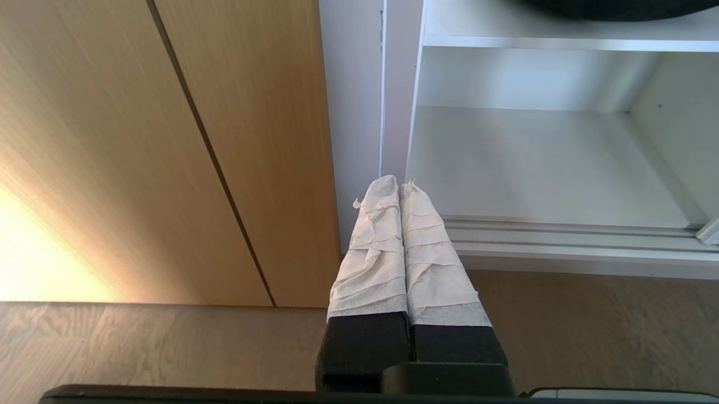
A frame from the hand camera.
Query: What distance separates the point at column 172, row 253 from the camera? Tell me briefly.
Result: Depth: 673 millimeters.
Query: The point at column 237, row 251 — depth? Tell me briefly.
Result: Looks like 664 millimeters.
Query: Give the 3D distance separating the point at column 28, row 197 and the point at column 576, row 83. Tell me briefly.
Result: 1382 millimeters or so.
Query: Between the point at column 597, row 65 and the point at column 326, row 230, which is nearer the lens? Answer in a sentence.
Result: The point at column 326, row 230 is closest.
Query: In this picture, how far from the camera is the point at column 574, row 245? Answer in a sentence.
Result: It's roughly 869 millimeters from the lens.
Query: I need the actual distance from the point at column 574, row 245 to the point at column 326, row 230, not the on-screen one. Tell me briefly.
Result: Somewhere around 623 millimeters.
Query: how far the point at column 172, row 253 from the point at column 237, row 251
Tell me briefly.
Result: roughly 123 millimeters
